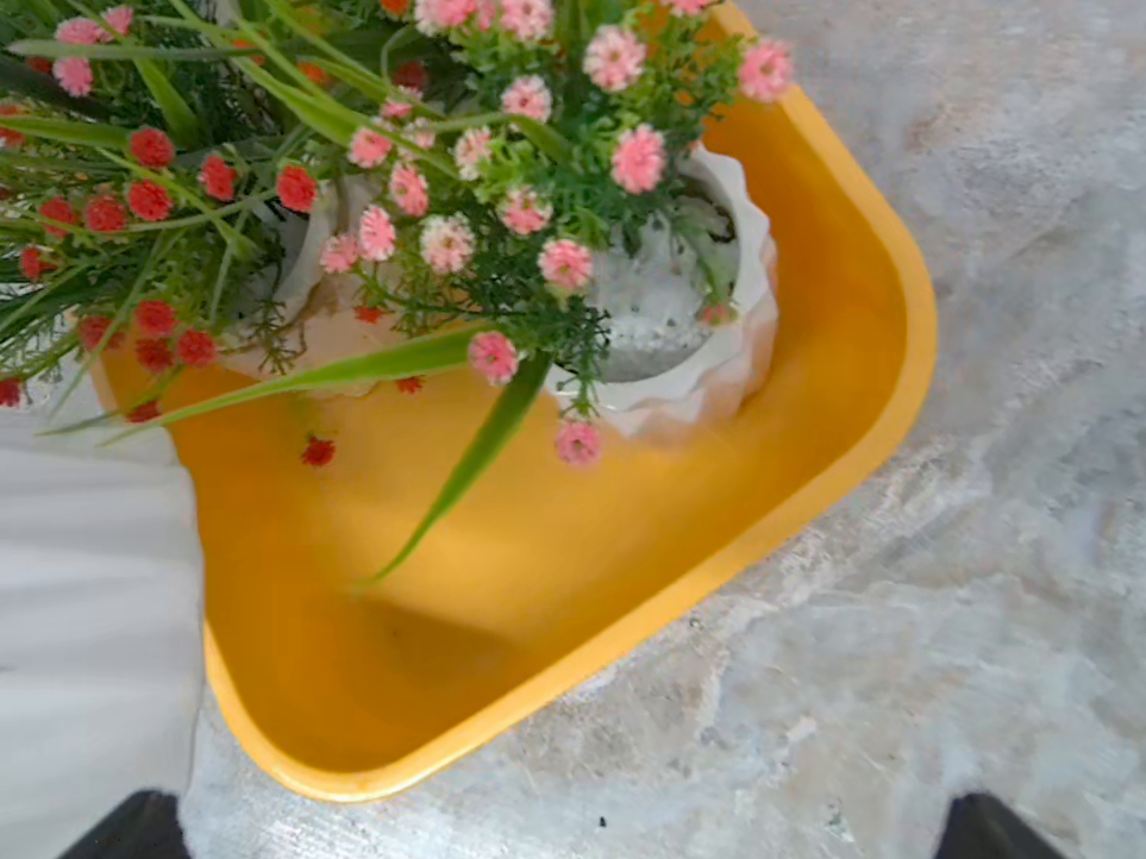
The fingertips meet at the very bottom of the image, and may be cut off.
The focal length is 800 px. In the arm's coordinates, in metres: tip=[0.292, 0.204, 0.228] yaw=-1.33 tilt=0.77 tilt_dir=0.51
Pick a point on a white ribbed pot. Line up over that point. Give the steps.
White ribbed pot: at (656, 406)
Spot straight below the gripper: (722, 690)
Gap right in the picture ≈ -0.009 m
Gap up in the picture ≈ 0.080 m
Picture right, in the arm's axes = (cos(yaw), sin(yaw)) = (cos(-1.33), sin(-1.33)) = (0.238, -0.971)
Picture up, in the arm's axes = (-sin(yaw), cos(yaw)) = (0.971, 0.238)
Move = gap right · picture right + gap up · picture up = -0.009 · (0.238, -0.971) + 0.080 · (0.971, 0.238) = (0.076, 0.028) m
Goal = tip + move = (0.292, 0.204) + (0.076, 0.028) = (0.368, 0.232) m
Length of the move = √(0.076² + 0.028²) = 0.081 m
Lined up to begin with (within 0.02 m)? 0.081 ≥ 0.02, so no
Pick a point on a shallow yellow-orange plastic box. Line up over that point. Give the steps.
Shallow yellow-orange plastic box: at (370, 684)
Spot straight below the gripper: (722, 690)
Gap right in the picture ≈ -0.135 m
Gap up in the picture ≈ 0.000 m
Picture right, in the arm's axes = (cos(yaw), sin(yaw)) = (cos(-1.33), sin(-1.33)) = (0.238, -0.971)
Picture up, in the arm's axes = (-sin(yaw), cos(yaw)) = (0.971, 0.238)
Move = gap right · picture right + gap up · picture up = -0.135 · (0.238, -0.971) + 0.000 · (0.971, 0.238) = (-0.032, 0.131) m
Goal = tip + move = (0.292, 0.204) + (-0.032, 0.131) = (0.260, 0.335) m
Length of the move = √((-0.032)² + 0.131²) = 0.135 m
Lined up to begin with (within 0.02 m)? 0.135 ≥ 0.02, so no
